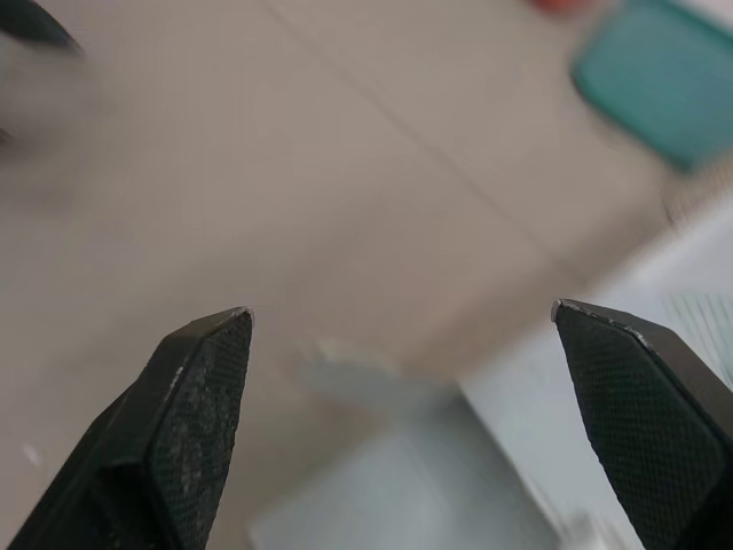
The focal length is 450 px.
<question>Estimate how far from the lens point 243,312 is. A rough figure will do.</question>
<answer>About 0.10 m.</answer>
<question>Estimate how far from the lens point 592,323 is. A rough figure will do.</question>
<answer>About 0.09 m.</answer>
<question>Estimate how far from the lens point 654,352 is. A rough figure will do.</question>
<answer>About 0.07 m.</answer>
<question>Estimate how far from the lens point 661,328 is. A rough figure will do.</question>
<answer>About 0.07 m.</answer>
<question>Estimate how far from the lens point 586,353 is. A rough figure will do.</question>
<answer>About 0.09 m.</answer>
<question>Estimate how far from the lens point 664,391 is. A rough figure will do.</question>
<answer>About 0.06 m.</answer>
